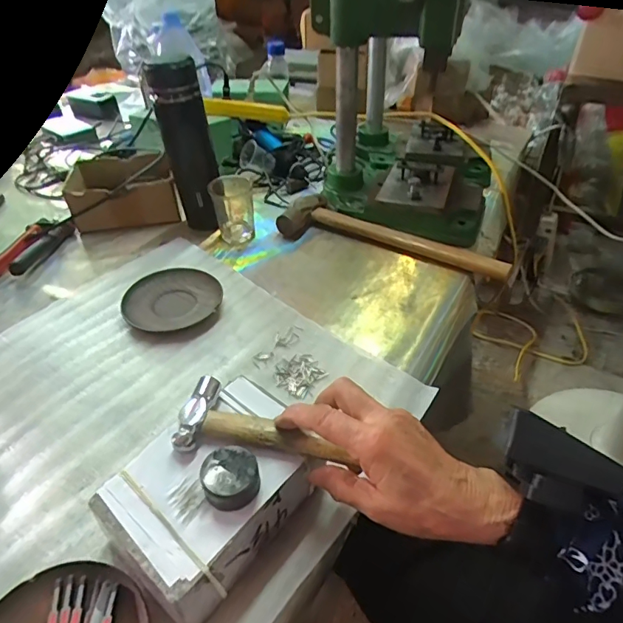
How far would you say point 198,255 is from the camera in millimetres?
639

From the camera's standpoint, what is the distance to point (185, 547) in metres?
0.292

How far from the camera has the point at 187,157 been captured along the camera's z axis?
0.630m

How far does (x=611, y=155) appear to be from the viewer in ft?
5.375

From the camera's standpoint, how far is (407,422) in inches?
12.27

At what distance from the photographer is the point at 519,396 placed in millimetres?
1184

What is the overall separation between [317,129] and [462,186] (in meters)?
0.416

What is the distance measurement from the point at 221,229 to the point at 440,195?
0.319 meters

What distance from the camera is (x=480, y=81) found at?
41.50 inches

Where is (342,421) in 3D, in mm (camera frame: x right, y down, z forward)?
(20, 72, 305)

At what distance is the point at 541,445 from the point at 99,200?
640 mm

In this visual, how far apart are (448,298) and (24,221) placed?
2.229 ft

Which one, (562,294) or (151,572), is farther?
(562,294)

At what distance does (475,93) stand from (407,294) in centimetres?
69.5

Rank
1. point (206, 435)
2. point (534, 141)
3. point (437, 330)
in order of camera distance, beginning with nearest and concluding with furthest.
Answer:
1. point (206, 435)
2. point (437, 330)
3. point (534, 141)

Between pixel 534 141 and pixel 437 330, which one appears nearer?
pixel 437 330

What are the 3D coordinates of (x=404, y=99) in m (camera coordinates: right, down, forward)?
(0.218, -0.499, 1.101)

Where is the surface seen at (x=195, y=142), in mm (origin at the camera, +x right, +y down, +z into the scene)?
(-153, -223, 617)

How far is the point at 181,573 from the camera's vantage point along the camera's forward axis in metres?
0.281

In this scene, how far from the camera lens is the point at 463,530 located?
0.923 feet

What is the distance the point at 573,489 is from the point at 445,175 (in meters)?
0.552

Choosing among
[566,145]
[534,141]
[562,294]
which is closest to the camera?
[566,145]

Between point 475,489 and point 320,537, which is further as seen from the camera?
point 320,537
